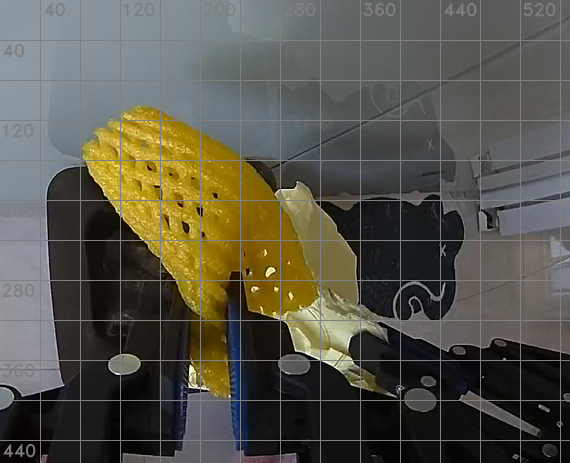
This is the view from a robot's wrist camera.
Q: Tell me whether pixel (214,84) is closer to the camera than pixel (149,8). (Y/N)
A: N
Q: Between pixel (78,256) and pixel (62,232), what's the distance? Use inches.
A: Roughly 0.9 inches.
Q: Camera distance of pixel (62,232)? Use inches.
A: Looks like 11.3 inches.
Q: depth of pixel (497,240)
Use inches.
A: It's roughly 43.9 inches from the lens.
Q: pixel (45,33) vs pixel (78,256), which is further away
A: It would be pixel (78,256).
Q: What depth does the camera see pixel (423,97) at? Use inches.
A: Its depth is about 9.2 inches.
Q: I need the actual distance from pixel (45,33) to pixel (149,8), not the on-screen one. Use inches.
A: About 1.6 inches apart.
